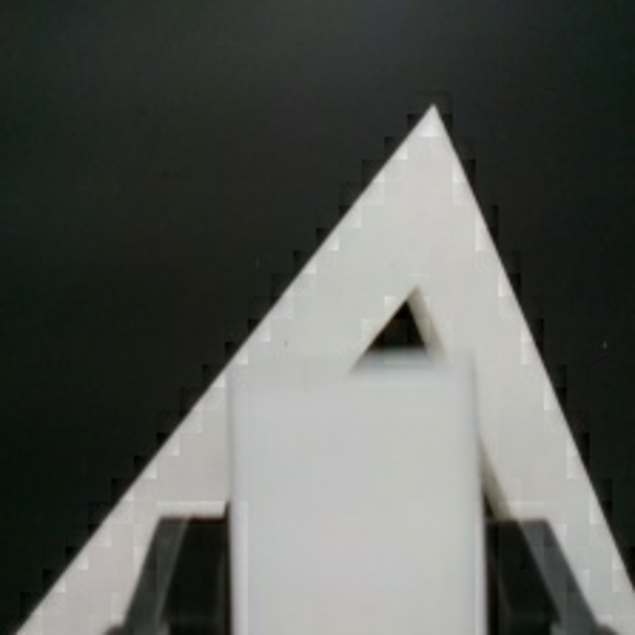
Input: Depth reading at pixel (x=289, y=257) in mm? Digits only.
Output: 155
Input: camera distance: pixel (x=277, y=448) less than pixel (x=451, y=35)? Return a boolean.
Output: True
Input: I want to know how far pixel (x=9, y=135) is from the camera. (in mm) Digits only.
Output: 158
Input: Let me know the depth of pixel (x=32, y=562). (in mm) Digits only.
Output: 158
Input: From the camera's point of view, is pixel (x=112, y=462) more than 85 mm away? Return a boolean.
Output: True
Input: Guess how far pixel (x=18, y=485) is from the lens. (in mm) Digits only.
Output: 158
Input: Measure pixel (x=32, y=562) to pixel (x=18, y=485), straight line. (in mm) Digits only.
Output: 16
